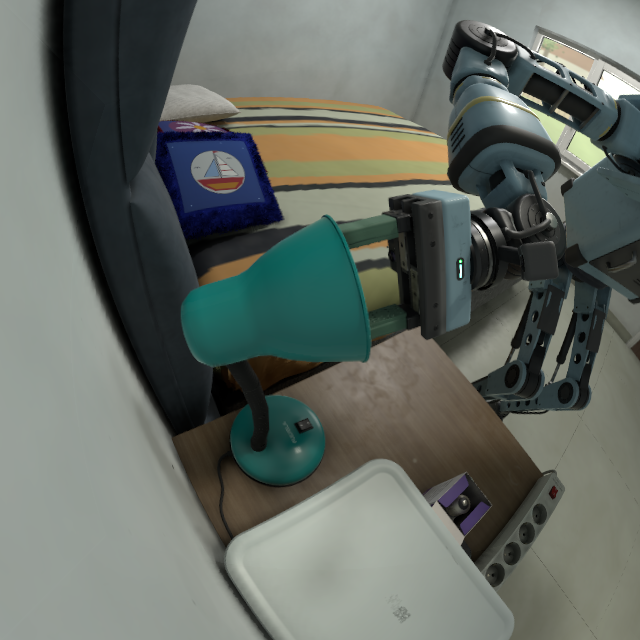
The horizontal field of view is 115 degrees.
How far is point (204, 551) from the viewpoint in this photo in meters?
0.185

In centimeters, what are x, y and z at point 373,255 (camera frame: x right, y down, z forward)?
(12.2, -14.8, 71.1)

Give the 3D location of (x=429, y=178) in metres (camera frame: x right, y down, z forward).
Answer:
(0.451, -0.583, 1.170)

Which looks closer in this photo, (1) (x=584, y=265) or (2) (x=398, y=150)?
(1) (x=584, y=265)

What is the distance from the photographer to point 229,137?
0.638 m

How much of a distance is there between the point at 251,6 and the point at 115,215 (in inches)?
93.71

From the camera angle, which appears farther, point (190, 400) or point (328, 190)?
point (328, 190)

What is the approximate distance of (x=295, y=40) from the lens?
1.730 meters

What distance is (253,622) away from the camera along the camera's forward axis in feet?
0.537

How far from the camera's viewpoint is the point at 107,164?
0.511ft

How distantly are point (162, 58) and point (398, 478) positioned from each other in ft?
1.217

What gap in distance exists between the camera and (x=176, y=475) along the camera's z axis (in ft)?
0.912

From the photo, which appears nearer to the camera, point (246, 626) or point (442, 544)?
point (246, 626)

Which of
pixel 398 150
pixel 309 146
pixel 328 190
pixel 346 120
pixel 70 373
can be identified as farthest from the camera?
pixel 346 120

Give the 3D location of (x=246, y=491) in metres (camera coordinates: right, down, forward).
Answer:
(-0.098, 0.229, 0.375)

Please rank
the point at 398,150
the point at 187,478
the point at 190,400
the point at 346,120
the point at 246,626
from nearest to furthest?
the point at 246,626
the point at 187,478
the point at 190,400
the point at 398,150
the point at 346,120

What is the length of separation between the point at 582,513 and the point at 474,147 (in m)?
1.584

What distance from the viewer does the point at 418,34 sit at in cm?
207.2

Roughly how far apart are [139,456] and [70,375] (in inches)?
3.46

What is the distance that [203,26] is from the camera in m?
1.339

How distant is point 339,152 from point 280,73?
148.9 cm

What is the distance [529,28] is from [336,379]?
3.296 meters

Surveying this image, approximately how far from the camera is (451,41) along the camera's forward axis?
0.970 ft
